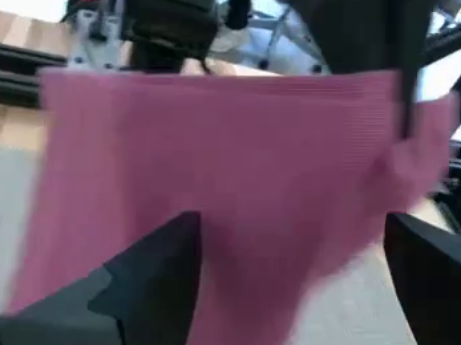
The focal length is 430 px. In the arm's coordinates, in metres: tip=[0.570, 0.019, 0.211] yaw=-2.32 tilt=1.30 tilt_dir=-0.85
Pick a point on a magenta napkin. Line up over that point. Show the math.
Magenta napkin: at (271, 153)
Spot straight below the gripper: (300, 234)
Gap right in the picture ≈ -0.013 m
Gap up in the picture ≈ 0.008 m
Picture right, in the arm's axes = (cos(yaw), sin(yaw)) = (cos(-2.32), sin(-2.32)) = (-0.681, -0.732)
Picture up, in the arm's axes = (-sin(yaw), cos(yaw)) = (0.732, -0.681)
Move = gap right × picture right + gap up × picture up = -0.013 × (-0.681, -0.732) + 0.008 × (0.732, -0.681) = (0.015, 0.004) m
Goal = tip + move = (0.570, 0.019) + (0.015, 0.004) = (0.585, 0.023) m
Length of the move = √(0.015² + 0.004²) = 0.016 m
Already lined up (within 0.02 m)? 0.016 < 0.02, so yes
